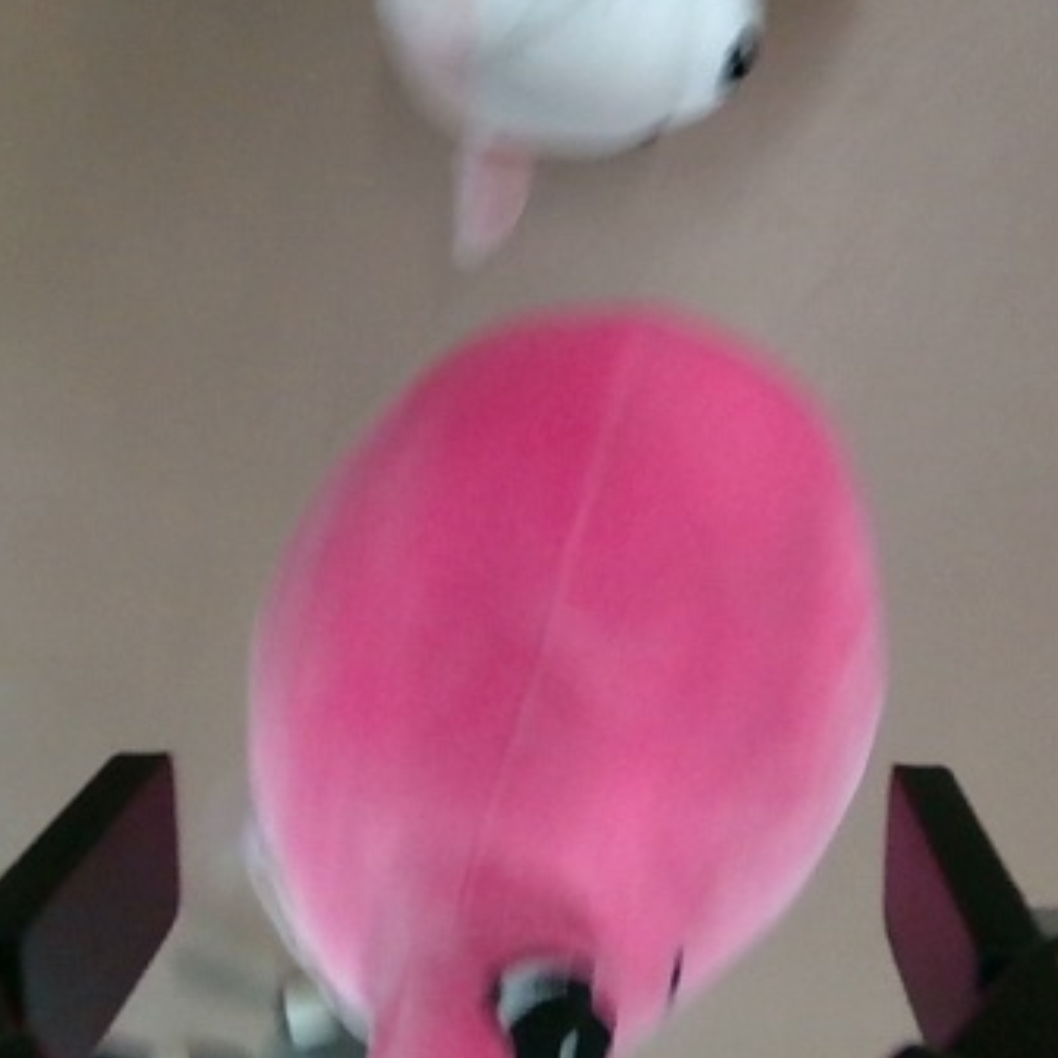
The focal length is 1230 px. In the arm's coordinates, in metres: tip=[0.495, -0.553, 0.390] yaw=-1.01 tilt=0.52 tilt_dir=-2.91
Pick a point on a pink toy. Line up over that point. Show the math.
Pink toy: pixel (571, 662)
Where the gripper would land: (759, 4)
Gap right in the picture ≈ -0.008 m
Gap up in the picture ≈ -0.030 m
Picture right, in the arm's axes = (cos(yaw), sin(yaw)) = (cos(-1.01), sin(-1.01)) = (0.532, -0.847)
Picture up, in the arm's axes = (-sin(yaw), cos(yaw)) = (0.847, 0.532)
Move = gap right × picture right + gap up × picture up = -0.008 × (0.532, -0.847) + (-0.030) × (0.847, 0.532) = (-0.030, -0.009) m
New position = tip + move = (0.495, -0.553) + (-0.030, -0.009) = (0.465, -0.562) m
Length of the move = √((-0.030)² + (-0.009)²) = 0.031 m
Lined up before the move (within 0.02 m)? 0.031 ≥ 0.02, so no
